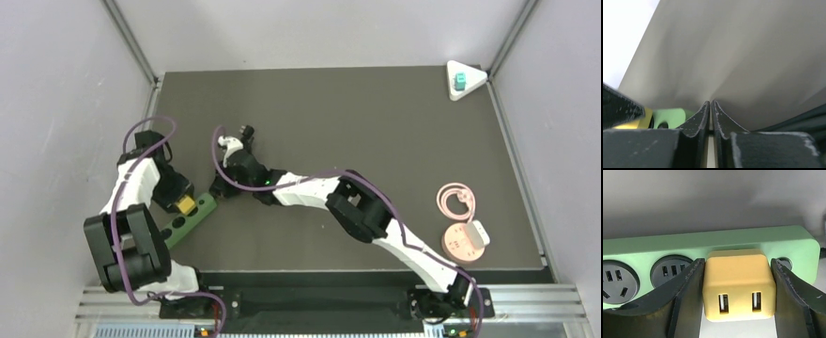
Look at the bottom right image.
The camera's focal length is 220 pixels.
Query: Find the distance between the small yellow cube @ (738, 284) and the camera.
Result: around 12.6 centimetres
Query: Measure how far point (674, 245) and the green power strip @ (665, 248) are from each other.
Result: around 0.7 centimetres
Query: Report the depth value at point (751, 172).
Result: around 16.0 centimetres
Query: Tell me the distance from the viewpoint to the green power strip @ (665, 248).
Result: around 16.7 centimetres
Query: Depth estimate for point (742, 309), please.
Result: around 13.0 centimetres
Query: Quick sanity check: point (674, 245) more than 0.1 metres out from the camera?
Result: yes
